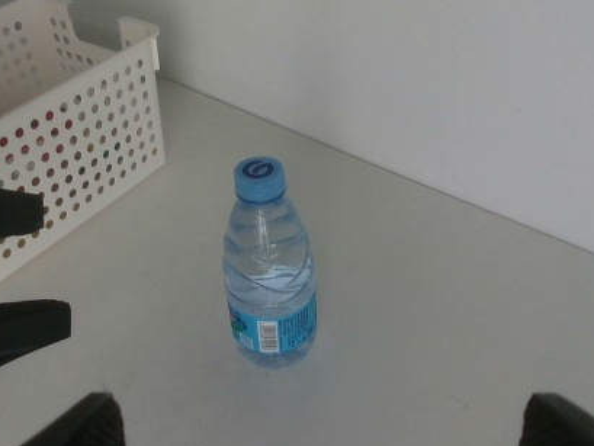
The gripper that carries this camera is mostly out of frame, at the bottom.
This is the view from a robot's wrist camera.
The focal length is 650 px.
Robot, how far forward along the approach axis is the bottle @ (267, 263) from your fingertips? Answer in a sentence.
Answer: The approach depth from the fingertips to the bottle @ (267, 263) is about 300 mm.
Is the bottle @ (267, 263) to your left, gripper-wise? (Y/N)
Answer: Y
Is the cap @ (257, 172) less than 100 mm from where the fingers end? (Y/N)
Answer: N
